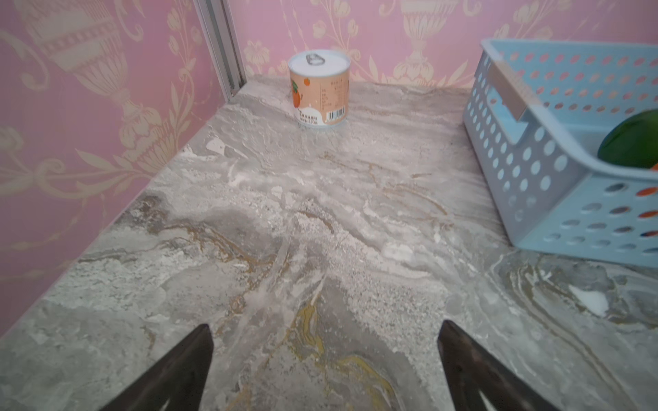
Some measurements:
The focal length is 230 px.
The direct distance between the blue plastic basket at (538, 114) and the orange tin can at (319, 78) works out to 20 centimetres.
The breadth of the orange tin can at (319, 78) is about 7 centimetres.
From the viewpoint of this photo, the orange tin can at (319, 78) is 26 centimetres away.
